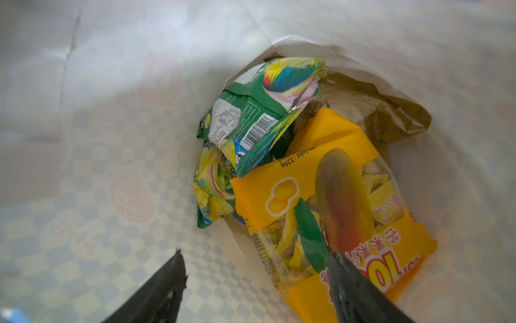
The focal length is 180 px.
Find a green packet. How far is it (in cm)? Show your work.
Position in the image: (262, 102)
Edges: (222, 151), (297, 57)
Size in the image = √((297 − 222)² + (151 − 57)²) = 120 px
Physical size ≈ 11.4 cm
Depth = focal length × physical size ÷ size in the image = 180 × 11.4 ÷ 120 = 17.1 cm
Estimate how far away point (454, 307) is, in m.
0.117
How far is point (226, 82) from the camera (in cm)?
24.0
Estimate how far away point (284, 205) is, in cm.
15.9
